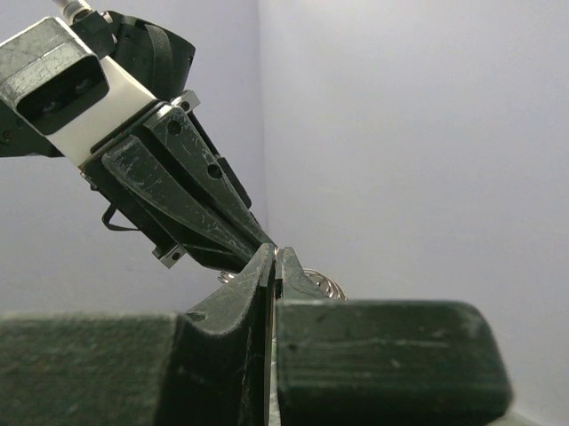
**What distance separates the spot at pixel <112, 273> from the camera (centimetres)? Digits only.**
75.1

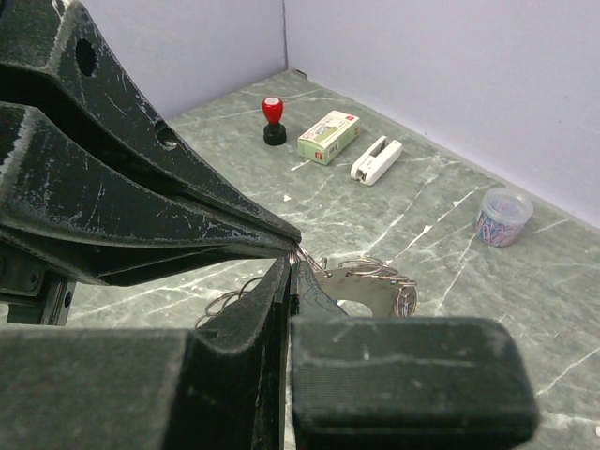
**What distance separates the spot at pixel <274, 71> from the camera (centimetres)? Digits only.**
86.1

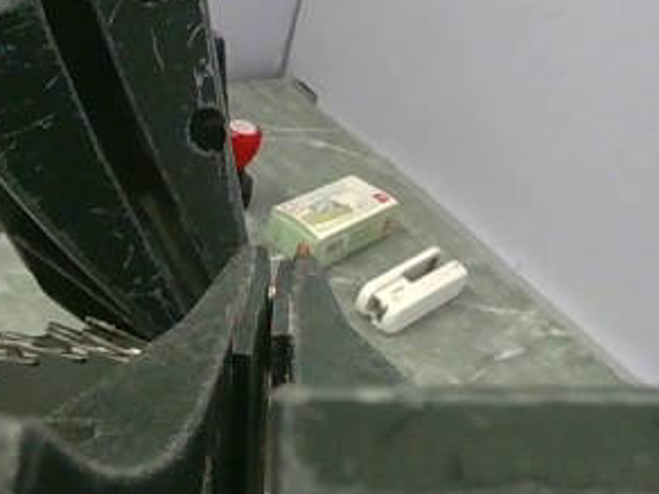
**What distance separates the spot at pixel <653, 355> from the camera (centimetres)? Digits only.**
73.6

